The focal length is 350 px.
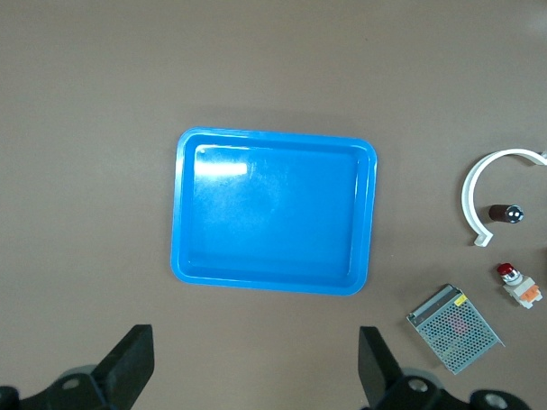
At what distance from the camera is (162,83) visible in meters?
0.61

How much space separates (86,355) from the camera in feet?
2.06

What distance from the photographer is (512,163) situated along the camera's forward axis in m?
0.60

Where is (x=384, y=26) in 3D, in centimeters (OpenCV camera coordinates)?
(19.0, -30.5, 59.8)

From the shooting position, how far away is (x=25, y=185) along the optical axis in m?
0.62

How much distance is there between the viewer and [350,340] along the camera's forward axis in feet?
2.03

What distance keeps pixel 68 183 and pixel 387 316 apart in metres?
0.61

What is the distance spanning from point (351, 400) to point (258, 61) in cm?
62.7

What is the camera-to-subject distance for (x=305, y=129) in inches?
23.87

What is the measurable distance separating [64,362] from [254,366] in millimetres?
347

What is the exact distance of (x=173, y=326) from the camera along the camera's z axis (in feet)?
2.05

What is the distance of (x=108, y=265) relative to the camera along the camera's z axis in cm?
62.1

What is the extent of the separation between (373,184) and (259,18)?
0.34 m

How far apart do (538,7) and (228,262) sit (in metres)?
0.69

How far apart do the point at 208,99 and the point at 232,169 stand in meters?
0.13

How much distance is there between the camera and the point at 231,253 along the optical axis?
0.62m

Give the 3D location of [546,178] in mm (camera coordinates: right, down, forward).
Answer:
(478, -46, 601)

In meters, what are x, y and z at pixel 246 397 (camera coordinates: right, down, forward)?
(-0.049, 0.352, 0.627)
